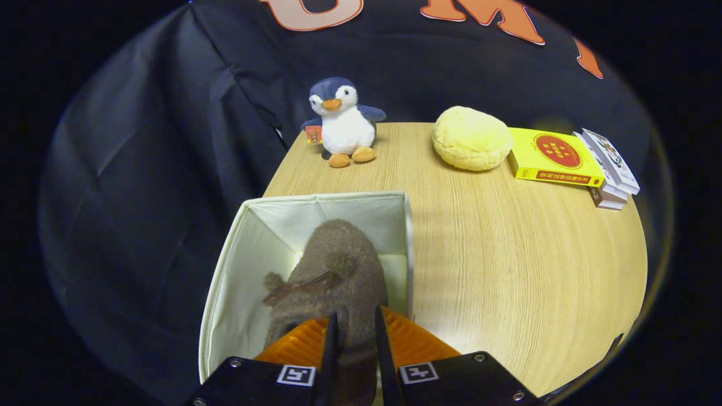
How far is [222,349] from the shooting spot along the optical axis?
0.147 meters

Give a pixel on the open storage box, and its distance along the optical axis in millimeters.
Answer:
(241, 267), 219 millimeters

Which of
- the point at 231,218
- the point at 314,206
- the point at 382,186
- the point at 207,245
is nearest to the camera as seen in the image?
the point at 314,206

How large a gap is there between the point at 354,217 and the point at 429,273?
6.76 inches

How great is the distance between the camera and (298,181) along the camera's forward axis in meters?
0.508

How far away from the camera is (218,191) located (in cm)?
71.8

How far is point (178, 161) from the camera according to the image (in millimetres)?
524

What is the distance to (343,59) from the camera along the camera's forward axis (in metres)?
0.528

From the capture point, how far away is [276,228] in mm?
279

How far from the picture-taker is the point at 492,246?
319 mm

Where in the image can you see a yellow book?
(554, 156)

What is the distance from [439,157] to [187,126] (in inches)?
31.28

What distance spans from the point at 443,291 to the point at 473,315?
0.223 ft

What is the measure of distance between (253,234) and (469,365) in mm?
266

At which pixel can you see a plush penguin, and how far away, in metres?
(341, 122), 0.443 metres

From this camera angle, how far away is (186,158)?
560 mm

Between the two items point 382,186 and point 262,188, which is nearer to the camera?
point 382,186

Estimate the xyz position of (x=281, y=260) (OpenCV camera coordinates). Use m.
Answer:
(-0.118, 0.095, 0.295)

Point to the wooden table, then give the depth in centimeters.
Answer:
(522, 273), 27.4 centimeters

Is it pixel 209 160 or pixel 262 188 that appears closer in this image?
pixel 209 160

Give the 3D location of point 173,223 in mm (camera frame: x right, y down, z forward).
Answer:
(-597, 58, 505)
